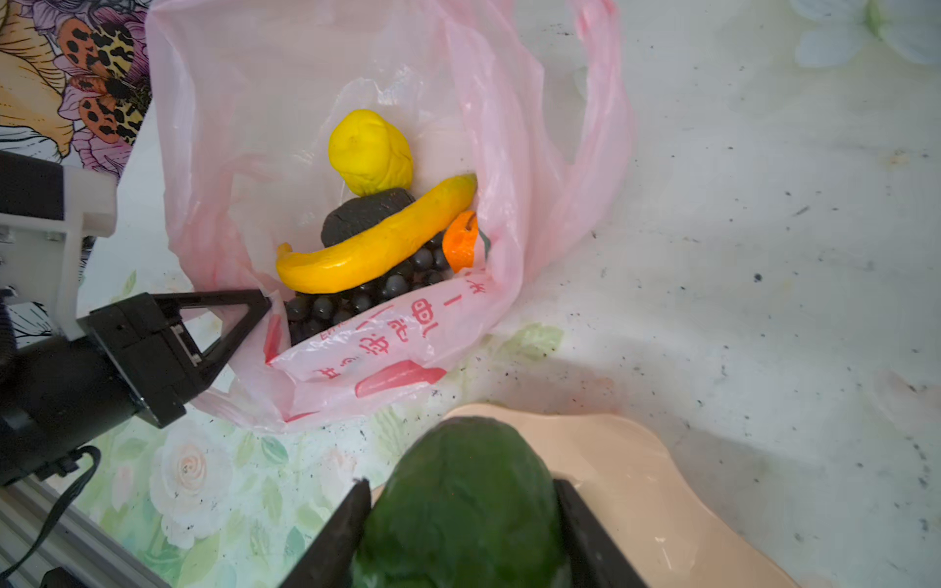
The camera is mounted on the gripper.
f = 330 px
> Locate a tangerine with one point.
(458, 239)
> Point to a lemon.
(369, 150)
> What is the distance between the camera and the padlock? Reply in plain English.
The camera can't see the padlock from here.
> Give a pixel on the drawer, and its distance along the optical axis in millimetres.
I'd need a view that shows the drawer, and this one doesn't.
